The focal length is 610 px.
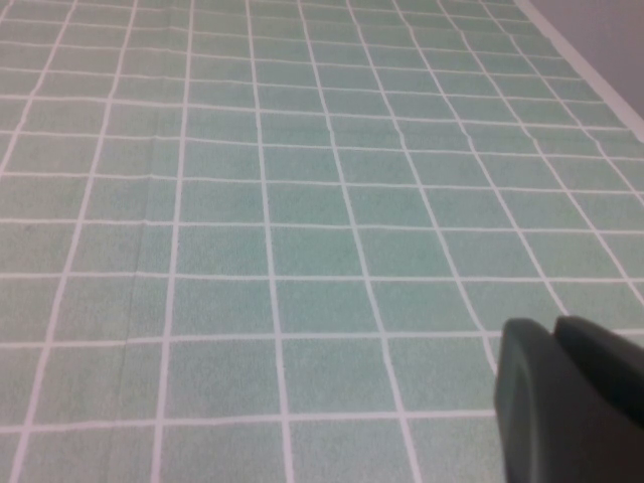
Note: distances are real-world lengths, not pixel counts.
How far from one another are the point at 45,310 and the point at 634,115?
44.1 cm

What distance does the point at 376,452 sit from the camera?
24.4 cm

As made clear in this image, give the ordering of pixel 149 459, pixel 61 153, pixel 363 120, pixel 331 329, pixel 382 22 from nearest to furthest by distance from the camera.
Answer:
pixel 149 459
pixel 331 329
pixel 61 153
pixel 363 120
pixel 382 22

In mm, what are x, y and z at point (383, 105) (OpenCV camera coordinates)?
(47, -109, 446)

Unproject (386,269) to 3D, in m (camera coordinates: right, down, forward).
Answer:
(0.035, 0.008, 0.322)

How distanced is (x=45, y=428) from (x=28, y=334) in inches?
1.91

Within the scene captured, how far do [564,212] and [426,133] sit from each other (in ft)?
0.352

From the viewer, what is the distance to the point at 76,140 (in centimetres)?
37.2

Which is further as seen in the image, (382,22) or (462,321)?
(382,22)

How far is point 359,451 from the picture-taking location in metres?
0.243

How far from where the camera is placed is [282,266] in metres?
0.314

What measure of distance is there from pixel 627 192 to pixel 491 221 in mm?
108

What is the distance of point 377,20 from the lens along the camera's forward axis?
552mm

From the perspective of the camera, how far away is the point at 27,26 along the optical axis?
46.9cm

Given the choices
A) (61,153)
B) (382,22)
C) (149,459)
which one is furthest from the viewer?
(382,22)

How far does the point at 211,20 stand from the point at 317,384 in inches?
14.43

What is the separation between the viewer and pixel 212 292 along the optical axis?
295 mm

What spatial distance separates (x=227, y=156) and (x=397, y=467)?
0.714 feet

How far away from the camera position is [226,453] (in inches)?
9.30

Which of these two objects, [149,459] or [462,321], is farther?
[462,321]

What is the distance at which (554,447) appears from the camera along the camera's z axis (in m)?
0.062

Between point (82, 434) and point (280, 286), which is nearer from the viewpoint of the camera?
point (82, 434)

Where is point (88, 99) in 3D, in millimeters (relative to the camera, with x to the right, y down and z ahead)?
(-153, -102, 405)
